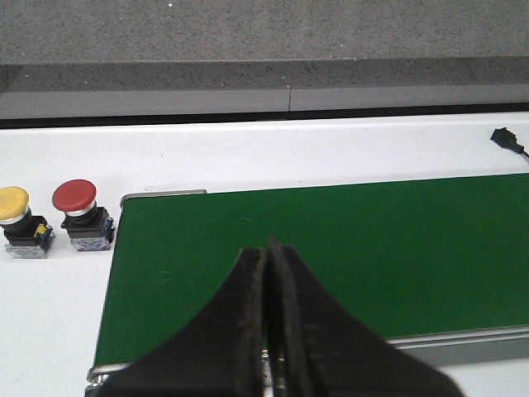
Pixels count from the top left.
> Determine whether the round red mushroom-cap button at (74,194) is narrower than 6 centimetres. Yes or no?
Yes.
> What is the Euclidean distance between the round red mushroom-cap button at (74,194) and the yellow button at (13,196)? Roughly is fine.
5 centimetres.
